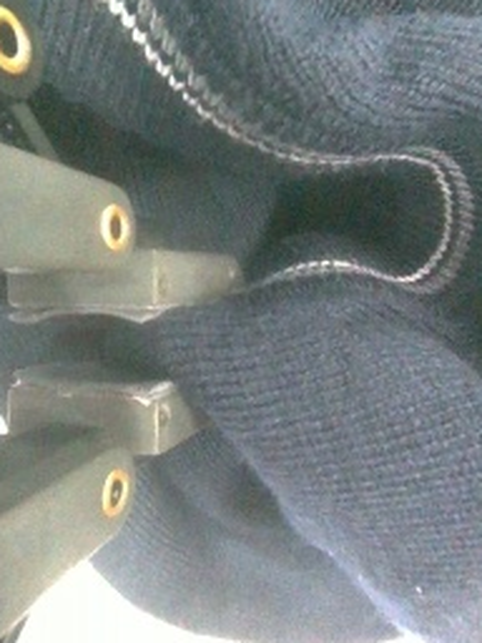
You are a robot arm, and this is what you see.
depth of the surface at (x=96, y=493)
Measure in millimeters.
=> 69
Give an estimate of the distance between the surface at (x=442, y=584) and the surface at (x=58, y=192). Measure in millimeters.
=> 77
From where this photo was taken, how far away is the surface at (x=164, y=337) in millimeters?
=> 86
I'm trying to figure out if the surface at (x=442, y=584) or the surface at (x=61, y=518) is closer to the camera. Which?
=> surface at (x=61, y=518)
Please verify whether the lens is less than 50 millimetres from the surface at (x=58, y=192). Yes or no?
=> no
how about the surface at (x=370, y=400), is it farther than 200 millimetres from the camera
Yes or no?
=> no
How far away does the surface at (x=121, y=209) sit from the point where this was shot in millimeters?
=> 72
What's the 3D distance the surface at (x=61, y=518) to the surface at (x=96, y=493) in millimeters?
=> 6
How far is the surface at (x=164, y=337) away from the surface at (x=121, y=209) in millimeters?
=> 23
